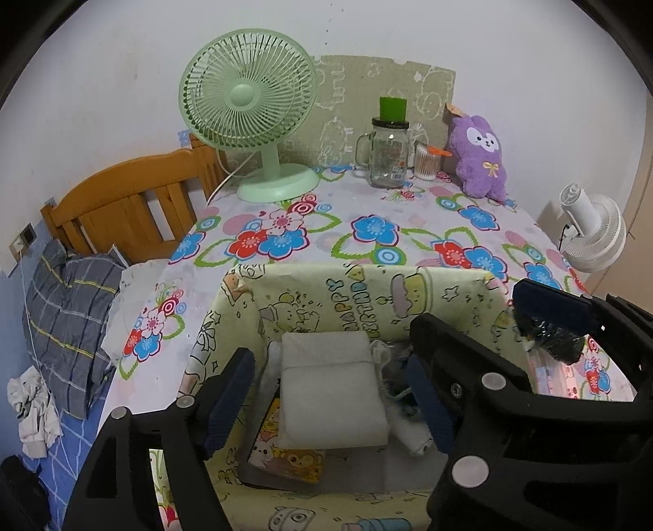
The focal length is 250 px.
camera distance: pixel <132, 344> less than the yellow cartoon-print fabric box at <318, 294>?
No
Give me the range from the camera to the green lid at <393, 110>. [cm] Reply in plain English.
Depth: 36.6 cm.
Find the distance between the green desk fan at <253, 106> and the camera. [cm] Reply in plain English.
Approximately 28.3 cm.
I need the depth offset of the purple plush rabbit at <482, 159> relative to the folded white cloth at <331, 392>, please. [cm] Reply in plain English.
By about 27.3 cm.
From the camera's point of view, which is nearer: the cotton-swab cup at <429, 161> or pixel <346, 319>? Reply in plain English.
The closer one is pixel <346, 319>.
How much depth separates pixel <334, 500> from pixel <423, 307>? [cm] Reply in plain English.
Pixel <423, 307> sits 7.7 cm further back.
